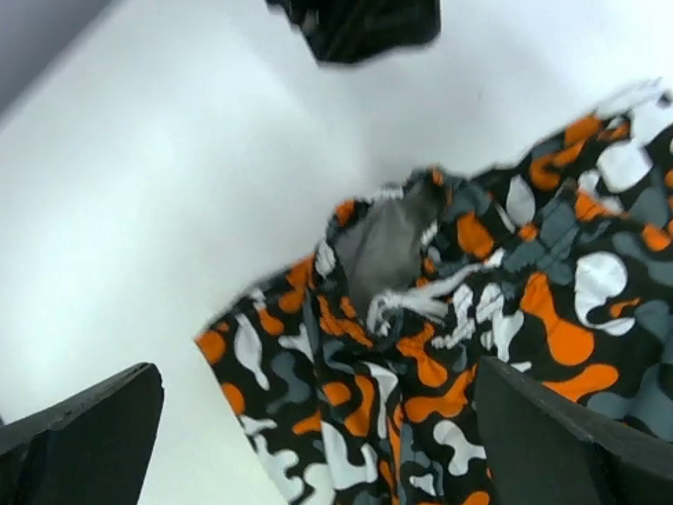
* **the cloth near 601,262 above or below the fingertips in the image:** above
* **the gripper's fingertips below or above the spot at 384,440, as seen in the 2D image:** above
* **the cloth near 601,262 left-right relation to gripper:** right
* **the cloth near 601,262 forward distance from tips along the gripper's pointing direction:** 0.134 m
